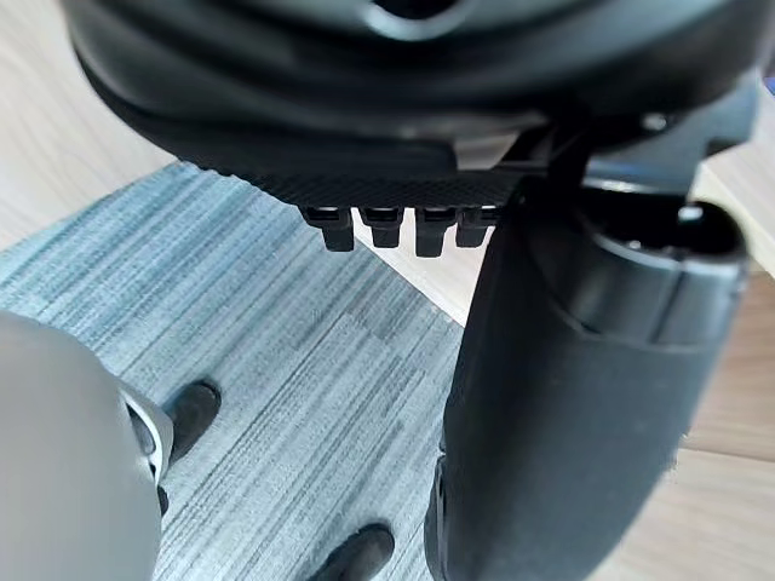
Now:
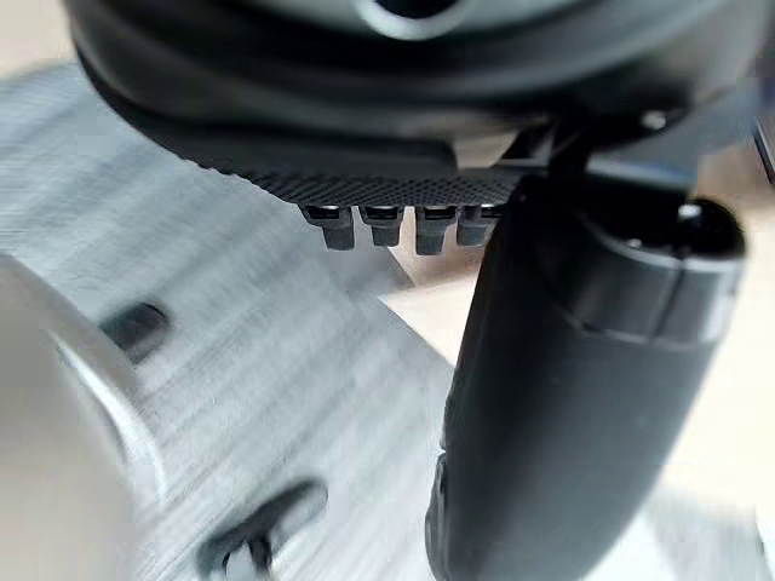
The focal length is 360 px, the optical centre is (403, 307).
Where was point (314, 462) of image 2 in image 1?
[374, 507]
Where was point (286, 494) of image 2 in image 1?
[352, 541]
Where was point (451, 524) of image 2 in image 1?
on the gripper
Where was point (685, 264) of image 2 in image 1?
on the gripper
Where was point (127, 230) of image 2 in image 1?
[180, 322]
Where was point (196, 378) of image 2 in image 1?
[255, 443]
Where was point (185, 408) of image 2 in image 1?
[249, 472]
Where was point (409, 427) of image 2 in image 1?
hidden
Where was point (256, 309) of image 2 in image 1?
[297, 370]
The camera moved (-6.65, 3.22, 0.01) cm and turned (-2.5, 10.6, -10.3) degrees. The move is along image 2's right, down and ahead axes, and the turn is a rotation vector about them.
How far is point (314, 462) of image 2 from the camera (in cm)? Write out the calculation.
Match in image 1: (374, 507)
Lens distortion: small
Corrected for the turn = (374, 507) rotated by (2.5, -10.6, 10.3) degrees = (272, 480)
Disparity in x = 272 - 314 = -42 px
Pixels from centre = 272 - 403 = -131 px
Depth = (focal length * move right - pixels from centre * move ahead) / disparity = (360 * (-6.65) - (-131) * 0.01) / (-42) = (-2394 - (-1.31)) / (-42) = -2392.69 / (-42) = 57.0 cm
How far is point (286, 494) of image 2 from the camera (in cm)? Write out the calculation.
Match in image 1: (352, 541)
Lens distortion: small
Corrected for the turn = (352, 541) rotated by (2.5, -10.6, 10.3) degrees = (242, 512)
Disparity in x = 242 - 286 = -44 px
Pixels from centre = 242 - 403 = -161 px
Depth = (focal length * move right - pixels from centre * move ahead) / disparity = (360 * (-6.65) - (-161) * 0.01) / (-44) = (-2394 - (-1.61)) / (-44) = -2392.39 / (-44) = 54.4 cm
